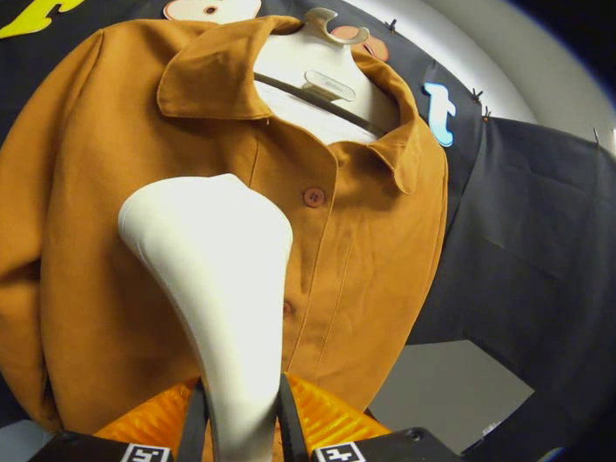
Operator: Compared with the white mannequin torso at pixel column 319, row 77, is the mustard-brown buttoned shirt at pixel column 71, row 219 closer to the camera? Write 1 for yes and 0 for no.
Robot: 1
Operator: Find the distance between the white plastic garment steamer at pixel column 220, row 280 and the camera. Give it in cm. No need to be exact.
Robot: about 11cm
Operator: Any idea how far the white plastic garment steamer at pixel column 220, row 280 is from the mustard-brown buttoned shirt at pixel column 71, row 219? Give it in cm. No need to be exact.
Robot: about 10cm
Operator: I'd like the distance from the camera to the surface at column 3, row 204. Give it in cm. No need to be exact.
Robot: about 10cm
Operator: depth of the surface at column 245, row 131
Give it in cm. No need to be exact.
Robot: about 16cm
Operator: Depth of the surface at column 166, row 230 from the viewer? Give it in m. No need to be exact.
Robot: about 0.11m
